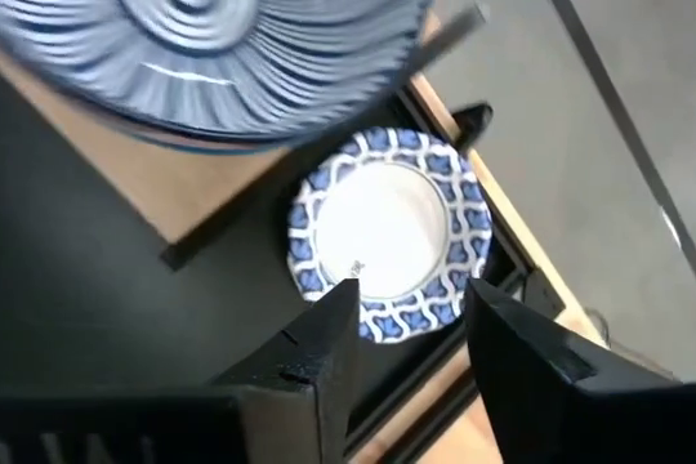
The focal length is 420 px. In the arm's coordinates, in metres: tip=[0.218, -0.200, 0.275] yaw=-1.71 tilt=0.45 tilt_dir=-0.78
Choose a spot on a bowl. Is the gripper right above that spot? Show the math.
Bowl: at (389, 232)
Spot straight below the gripper: (312, 250)
Offset right in the image ≈ 0.080 m
Offset up in the image ≈ 0.015 m
Image right, in the arm's axes = (cos(yaw), sin(yaw)) = (cos(-1.71), sin(-1.71)) = (-0.139, -0.990)
Image up, in the arm's axes = (-sin(yaw), cos(yaw)) = (0.990, -0.139)
Move = offset right × image right + offset up × image up = 0.080 × (-0.139, -0.990) + 0.015 × (0.990, -0.139) = (0.004, -0.081) m
Goal = tip + move = (0.218, -0.200) + (0.004, -0.081) = (0.222, -0.281) m
Distance to move = √(0.004² + (-0.081)²) = 0.081 m
Lined up (within 0.02 m)? 0.081 ≥ 0.02, so no
